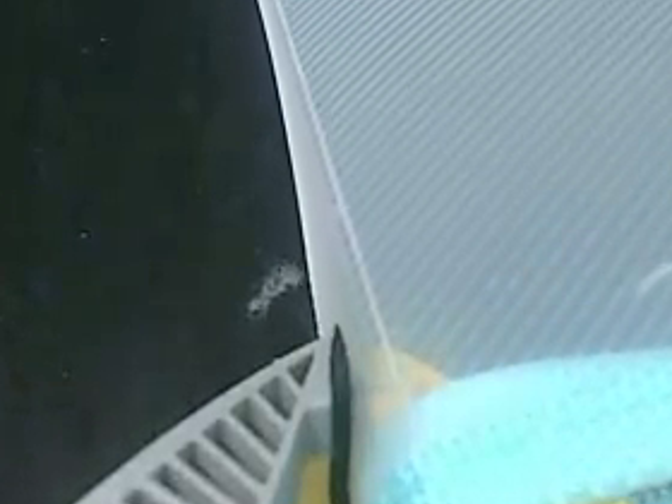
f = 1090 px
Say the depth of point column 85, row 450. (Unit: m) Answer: The depth is 0.286 m.
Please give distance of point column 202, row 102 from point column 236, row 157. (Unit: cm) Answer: Somewhere around 1.6 cm.
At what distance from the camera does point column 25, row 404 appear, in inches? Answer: Depth: 11.2 in.
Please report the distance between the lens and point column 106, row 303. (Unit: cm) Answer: Close to 27.9 cm.
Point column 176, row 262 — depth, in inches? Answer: 10.9 in.
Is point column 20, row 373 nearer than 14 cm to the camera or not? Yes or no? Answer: no
